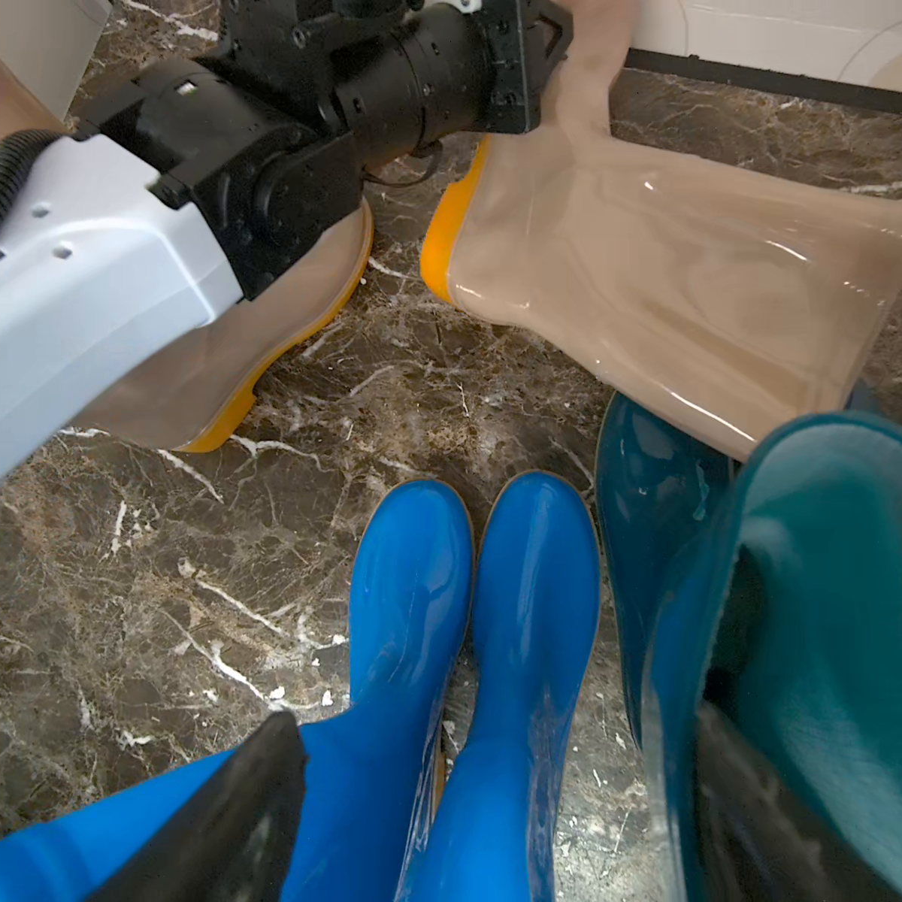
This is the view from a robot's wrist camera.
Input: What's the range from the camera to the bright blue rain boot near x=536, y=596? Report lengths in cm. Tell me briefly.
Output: About 30.7 cm from the camera.
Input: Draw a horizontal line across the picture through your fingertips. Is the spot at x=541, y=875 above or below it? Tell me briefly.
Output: The spot at x=541, y=875 appears below the fingertips in the picture.
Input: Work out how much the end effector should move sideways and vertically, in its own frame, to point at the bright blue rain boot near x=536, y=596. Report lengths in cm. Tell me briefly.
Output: Shift 2.5 cm to the right and 12.4 cm down.
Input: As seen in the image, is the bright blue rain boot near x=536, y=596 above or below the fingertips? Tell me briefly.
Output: In the image, the bright blue rain boot near x=536, y=596 is above the fingertips.
